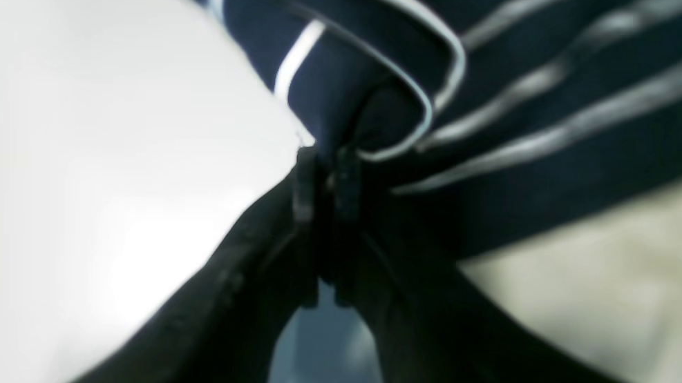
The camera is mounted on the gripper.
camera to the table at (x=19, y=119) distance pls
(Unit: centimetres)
12.0 centimetres
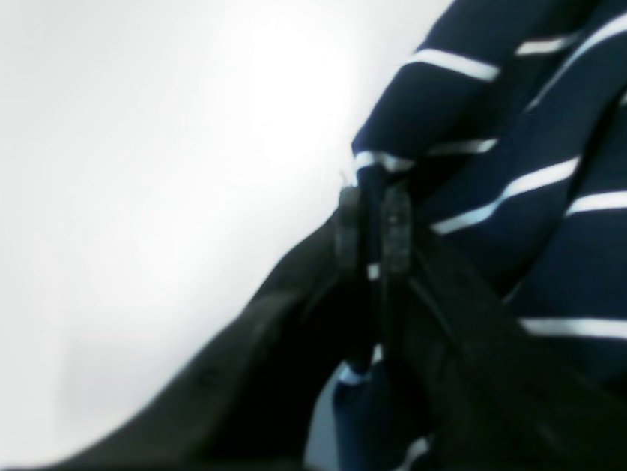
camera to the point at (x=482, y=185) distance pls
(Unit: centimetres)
12.1 centimetres
